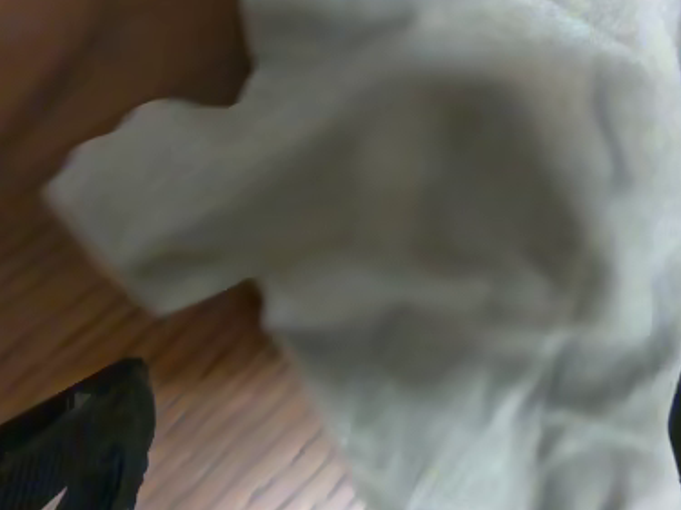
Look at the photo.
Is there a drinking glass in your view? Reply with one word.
No

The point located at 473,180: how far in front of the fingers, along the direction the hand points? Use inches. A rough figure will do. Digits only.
1

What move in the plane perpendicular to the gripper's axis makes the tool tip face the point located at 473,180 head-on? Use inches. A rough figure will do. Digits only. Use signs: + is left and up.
+0, +1

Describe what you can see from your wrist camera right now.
A crumpled piece of pale grey fabric lies over a brown wooden surface with visible grain. Parts of black gripper fingers show at the lower left and right edges. The view is close up and rather blurry.

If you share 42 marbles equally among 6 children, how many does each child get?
7 marbles each

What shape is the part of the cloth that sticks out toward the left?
It is a roughly rectangular flap with a slightly uneven edge.

